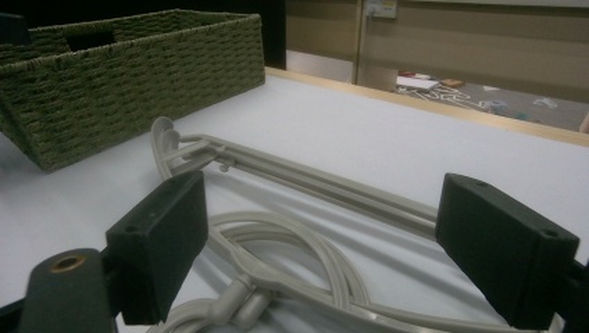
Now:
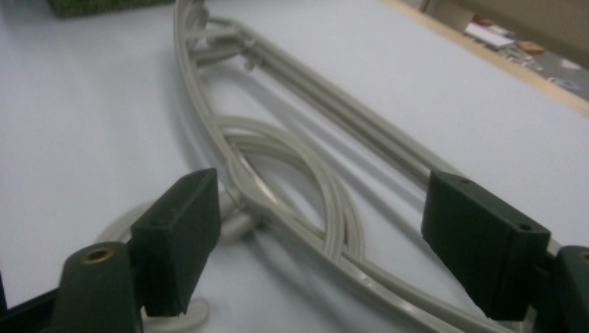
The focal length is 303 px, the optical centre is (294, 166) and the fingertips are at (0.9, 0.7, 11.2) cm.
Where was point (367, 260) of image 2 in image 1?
[373, 303]
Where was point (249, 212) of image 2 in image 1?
[260, 292]
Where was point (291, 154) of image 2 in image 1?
[282, 232]
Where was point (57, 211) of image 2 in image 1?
out of view
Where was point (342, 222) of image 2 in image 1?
[343, 278]
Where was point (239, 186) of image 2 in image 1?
[247, 271]
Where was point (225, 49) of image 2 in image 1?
[200, 159]
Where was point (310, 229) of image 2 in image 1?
[317, 290]
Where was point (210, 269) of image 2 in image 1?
out of view
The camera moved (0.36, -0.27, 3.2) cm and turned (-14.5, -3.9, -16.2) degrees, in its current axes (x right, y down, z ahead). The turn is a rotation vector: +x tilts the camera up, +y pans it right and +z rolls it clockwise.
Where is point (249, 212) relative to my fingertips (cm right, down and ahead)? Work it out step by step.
Same point in image 1: (260, 292)
Lens distortion: small, but the point shifts too little to triangulate reliably
Estimated depth ≈ 18.1 cm
Right of the camera = (x - centre x) × depth / focal length = (249 - 294) × 18.1 / 303 = -2.7 cm
Down from the camera = (y - centre y) × depth / focal length = (212 - 166) × 18.1 / 303 = 2.7 cm
From the fingertips = (right, down, depth) - fingertips = (-2.7, 2.7, 18.1) - (0.9, 0.7, 11.2) = (-3.6, 2.0, 6.9) cm
Between the fingers? no
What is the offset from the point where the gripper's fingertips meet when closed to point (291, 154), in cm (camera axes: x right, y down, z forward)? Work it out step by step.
Same point in image 1: (282, 232)
Lens distortion: small
Without the rotation = (282, 232) rotated by (14.5, 3.9, 16.2) degrees = (296, 152)
Parallax in x = 296 - 291 = 5 px, too small to triangulate
Estimated depth ≈ 21.2 cm
Right of the camera = (x - centre x) × depth / focal length = (291 - 294) × 21.2 / 303 = -0.2 cm
Down from the camera = (y - centre y) × depth / focal length = (154 - 166) × 21.2 / 303 = -0.8 cm
From the fingertips = (right, down, depth) - fingertips = (-0.2, -0.8, 21.2) - (0.9, 0.7, 11.2) = (-1.1, -1.5, 10.0) cm
Between the fingers? no
